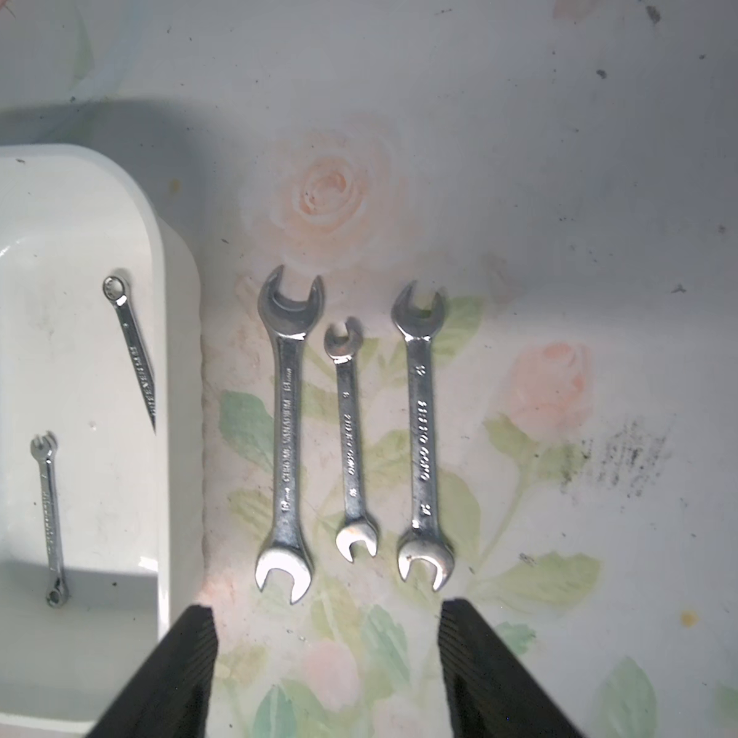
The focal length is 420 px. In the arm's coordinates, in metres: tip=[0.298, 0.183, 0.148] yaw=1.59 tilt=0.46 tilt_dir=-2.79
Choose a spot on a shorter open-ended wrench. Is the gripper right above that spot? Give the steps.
Shorter open-ended wrench: pixel (46, 441)
Going straight down, the gripper lands at: (354, 469)
Gap right in the picture: about -0.187 m
Gap up in the picture: about 0.010 m
Picture right, in the arm's axes = (cos(yaw), sin(yaw)) = (cos(1.59), sin(1.59)) = (-0.019, 1.000)
Picture up, in the arm's axes = (-sin(yaw), cos(yaw)) = (-1.000, -0.019)
Move = gap right * picture right + gap up * picture up = -0.187 * (-0.019, 1.000) + 0.010 * (-1.000, -0.019) = (-0.006, -0.187) m
Target = tip + move = (0.298, 0.183) + (-0.006, -0.187) = (0.292, -0.004) m
Length of the move = sqrt((-0.006)^2 + (-0.187)^2) = 0.187 m
Lined up (within 0.02 m)? 0.187 >= 0.02, so no
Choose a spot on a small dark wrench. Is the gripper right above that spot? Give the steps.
Small dark wrench: pixel (115, 290)
Going straight down, the gripper lands at: (354, 469)
Gap right in the picture: about -0.143 m
Gap up in the picture: about 0.095 m
Picture right, in the arm's axes = (cos(yaw), sin(yaw)) = (cos(1.59), sin(1.59)) = (-0.019, 1.000)
Picture up, in the arm's axes = (-sin(yaw), cos(yaw)) = (-1.000, -0.019)
Move = gap right * picture right + gap up * picture up = -0.143 * (-0.019, 1.000) + 0.095 * (-1.000, -0.019) = (-0.092, -0.145) m
Target = tip + move = (0.298, 0.183) + (-0.092, -0.145) = (0.206, 0.038) m
Length of the move = sqrt((-0.092)^2 + (-0.145)^2) = 0.172 m
Lined up (within 0.02 m)? 0.172 >= 0.02, so no
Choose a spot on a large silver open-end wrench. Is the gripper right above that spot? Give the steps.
Large silver open-end wrench: pixel (419, 324)
Going straight down, the gripper lands at: (354, 469)
Gap right in the picture: about 0.034 m
Gap up in the picture: about 0.074 m
Picture right, in the arm's axes = (cos(yaw), sin(yaw)) = (cos(1.59), sin(1.59)) = (-0.019, 1.000)
Picture up, in the arm's axes = (-sin(yaw), cos(yaw)) = (-1.000, -0.019)
Move = gap right * picture right + gap up * picture up = 0.034 * (-0.019, 1.000) + 0.074 * (-1.000, -0.019) = (-0.075, 0.033) m
Target = tip + move = (0.298, 0.183) + (-0.075, 0.033) = (0.223, 0.216) m
Length of the move = sqrt((-0.075)^2 + 0.033^2) = 0.082 m
Lined up (within 0.02 m)? 0.082 >= 0.02, so no
